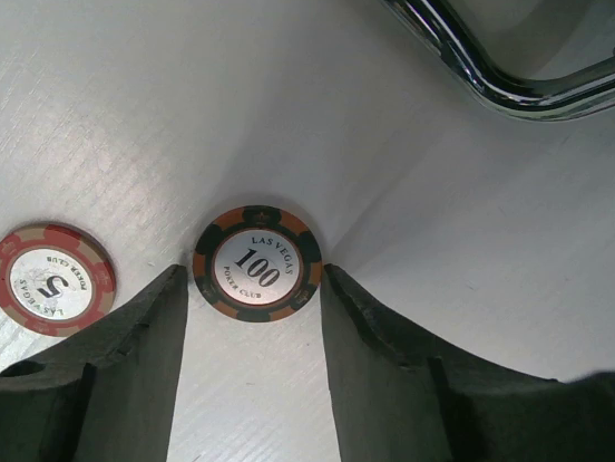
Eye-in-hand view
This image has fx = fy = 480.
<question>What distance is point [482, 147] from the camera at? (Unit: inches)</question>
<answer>5.5 in</answer>
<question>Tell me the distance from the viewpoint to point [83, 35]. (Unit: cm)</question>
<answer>11.8 cm</answer>
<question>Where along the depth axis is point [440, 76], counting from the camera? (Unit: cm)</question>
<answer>13.1 cm</answer>
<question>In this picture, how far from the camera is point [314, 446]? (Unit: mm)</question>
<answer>186 mm</answer>
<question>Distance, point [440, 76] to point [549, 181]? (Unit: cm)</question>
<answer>4.6 cm</answer>
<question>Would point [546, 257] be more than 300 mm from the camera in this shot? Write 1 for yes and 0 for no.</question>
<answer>0</answer>
